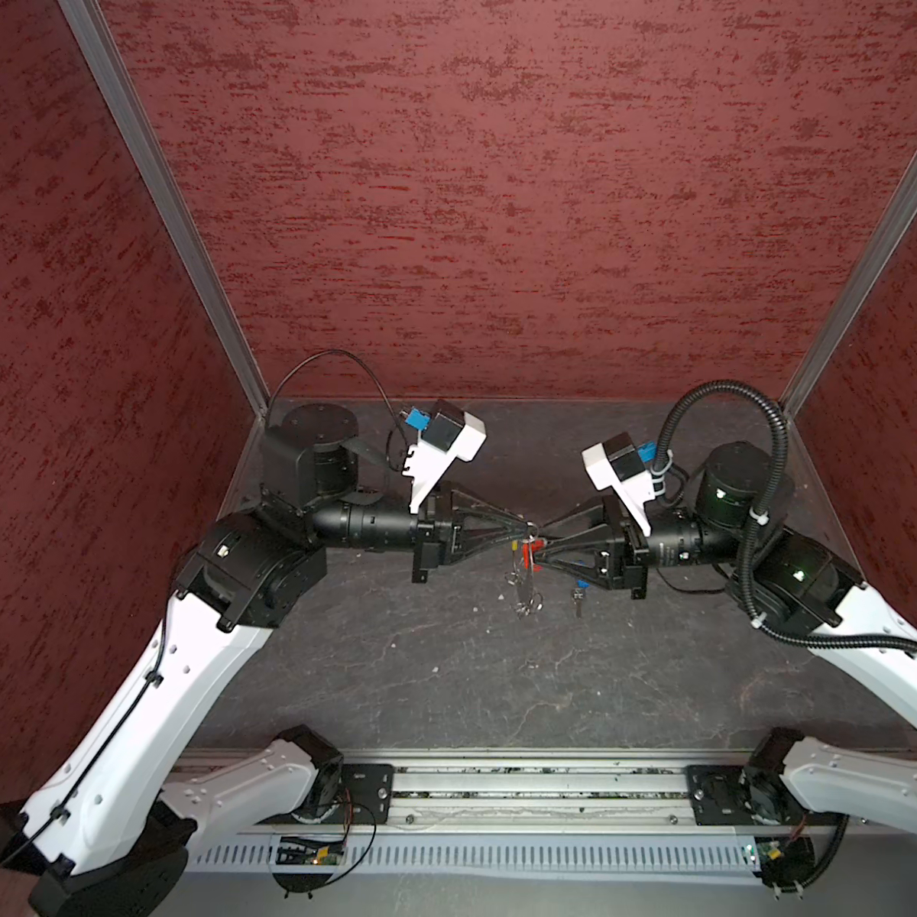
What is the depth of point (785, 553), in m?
0.494
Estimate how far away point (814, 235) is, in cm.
96.8
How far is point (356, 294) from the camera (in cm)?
105.9
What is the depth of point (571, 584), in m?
0.957
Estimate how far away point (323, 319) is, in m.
1.106
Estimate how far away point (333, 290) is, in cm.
104.8
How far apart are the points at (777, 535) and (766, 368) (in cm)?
79.5
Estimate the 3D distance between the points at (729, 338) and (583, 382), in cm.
31.1
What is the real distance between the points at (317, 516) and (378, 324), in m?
0.724
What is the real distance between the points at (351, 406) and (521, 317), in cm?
42.8
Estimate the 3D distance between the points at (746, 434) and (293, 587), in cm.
104.0
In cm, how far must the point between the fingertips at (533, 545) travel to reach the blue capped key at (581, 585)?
44.1
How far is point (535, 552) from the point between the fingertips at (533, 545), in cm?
1.4
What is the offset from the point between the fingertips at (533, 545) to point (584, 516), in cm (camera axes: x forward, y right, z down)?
0.0, 5.0, -2.9
